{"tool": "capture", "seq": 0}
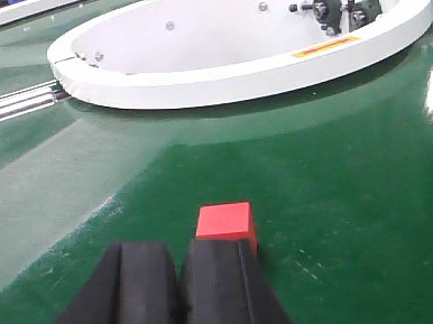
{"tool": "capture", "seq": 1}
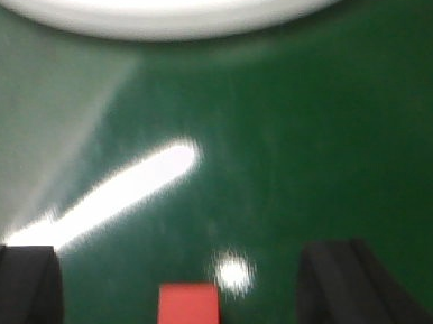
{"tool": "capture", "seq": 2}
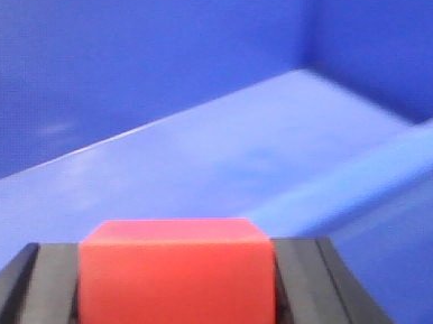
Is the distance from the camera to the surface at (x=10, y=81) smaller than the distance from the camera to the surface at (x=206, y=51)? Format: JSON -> {"result": true}
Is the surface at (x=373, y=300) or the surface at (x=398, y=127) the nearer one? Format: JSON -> {"result": "surface at (x=373, y=300)"}
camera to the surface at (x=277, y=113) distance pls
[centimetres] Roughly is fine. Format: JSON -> {"result_cm": 55}
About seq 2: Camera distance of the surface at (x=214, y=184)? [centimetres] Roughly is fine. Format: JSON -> {"result_cm": 46}
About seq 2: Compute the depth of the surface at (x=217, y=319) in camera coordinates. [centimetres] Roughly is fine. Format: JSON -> {"result_cm": 9}
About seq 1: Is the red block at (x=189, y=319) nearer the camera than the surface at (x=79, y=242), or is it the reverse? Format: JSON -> {"result": "red block at (x=189, y=319)"}
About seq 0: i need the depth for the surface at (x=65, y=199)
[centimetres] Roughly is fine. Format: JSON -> {"result_cm": 51}
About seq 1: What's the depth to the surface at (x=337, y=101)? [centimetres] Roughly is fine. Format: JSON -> {"result_cm": 47}
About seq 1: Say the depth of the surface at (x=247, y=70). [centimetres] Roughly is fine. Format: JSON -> {"result_cm": 49}
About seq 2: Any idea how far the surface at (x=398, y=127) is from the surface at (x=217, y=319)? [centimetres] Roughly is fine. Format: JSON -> {"result_cm": 46}
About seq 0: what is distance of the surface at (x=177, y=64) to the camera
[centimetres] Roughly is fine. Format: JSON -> {"result_cm": 120}
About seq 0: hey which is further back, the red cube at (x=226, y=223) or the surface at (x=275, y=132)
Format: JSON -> {"result": "surface at (x=275, y=132)"}
